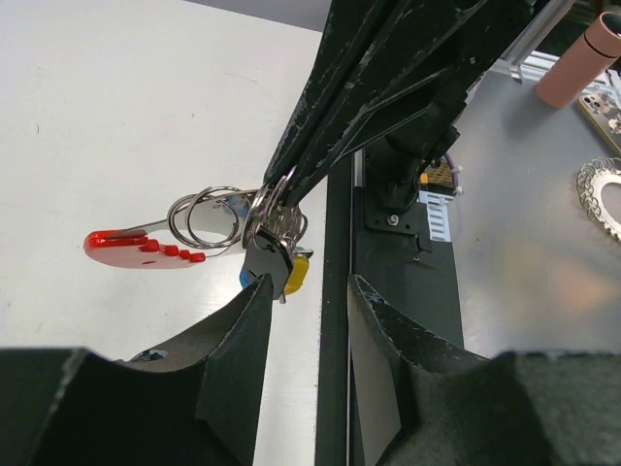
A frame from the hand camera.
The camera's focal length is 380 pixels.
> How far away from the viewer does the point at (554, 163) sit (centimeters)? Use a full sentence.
Seen from the camera, the point at (554, 163) lies at a depth of 59.4 centimeters.
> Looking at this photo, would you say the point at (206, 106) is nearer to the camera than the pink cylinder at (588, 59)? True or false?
True
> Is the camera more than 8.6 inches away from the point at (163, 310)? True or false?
True
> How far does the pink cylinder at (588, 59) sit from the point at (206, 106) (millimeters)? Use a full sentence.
The vector from the point at (206, 106) to the pink cylinder at (588, 59) has a length of 581 millimeters.
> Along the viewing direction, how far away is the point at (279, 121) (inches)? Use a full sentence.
The point at (279, 121) has a depth from the camera of 20.3 inches.
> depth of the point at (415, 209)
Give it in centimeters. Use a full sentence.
In this image, the depth of the point at (415, 209) is roughly 49.0 centimeters.
